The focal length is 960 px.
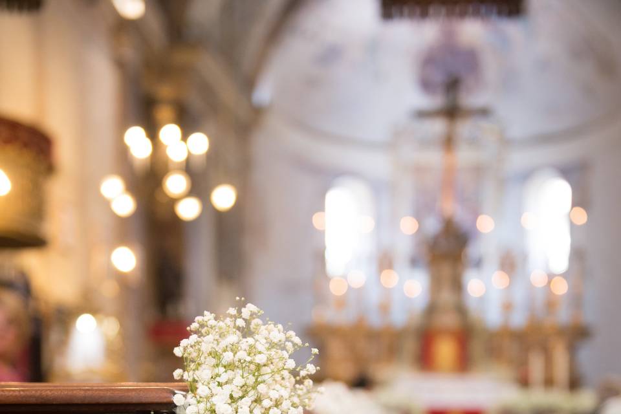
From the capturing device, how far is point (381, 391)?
12141 mm

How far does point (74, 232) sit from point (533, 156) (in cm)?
1337

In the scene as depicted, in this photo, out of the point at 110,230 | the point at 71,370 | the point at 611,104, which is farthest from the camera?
the point at 611,104

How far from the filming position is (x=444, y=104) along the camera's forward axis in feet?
57.7

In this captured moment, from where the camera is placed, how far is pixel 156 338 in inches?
463

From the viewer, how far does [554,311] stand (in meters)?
18.4

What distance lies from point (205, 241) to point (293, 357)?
4.86m

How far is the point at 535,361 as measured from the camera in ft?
44.6

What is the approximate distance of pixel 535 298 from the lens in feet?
63.4

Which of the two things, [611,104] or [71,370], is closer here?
[71,370]

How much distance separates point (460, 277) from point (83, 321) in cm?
887

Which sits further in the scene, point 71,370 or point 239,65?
point 239,65

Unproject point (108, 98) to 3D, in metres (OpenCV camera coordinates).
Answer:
(-2.25, -1.20, 10.70)

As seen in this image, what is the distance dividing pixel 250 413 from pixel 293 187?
17.6 m

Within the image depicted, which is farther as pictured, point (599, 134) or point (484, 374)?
point (599, 134)

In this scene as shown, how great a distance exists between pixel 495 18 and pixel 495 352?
650cm

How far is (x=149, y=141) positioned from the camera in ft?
24.1

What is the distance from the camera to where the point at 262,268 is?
19.5 metres

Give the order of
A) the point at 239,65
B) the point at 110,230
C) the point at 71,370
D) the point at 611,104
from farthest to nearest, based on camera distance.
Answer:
the point at 611,104, the point at 239,65, the point at 110,230, the point at 71,370

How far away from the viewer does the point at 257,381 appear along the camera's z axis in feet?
9.14

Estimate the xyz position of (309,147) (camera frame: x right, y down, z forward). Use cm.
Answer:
(-2, -127, 2048)

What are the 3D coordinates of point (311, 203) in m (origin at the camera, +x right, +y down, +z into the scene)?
(0.02, -0.08, 20.61)

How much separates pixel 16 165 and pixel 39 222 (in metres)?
0.49
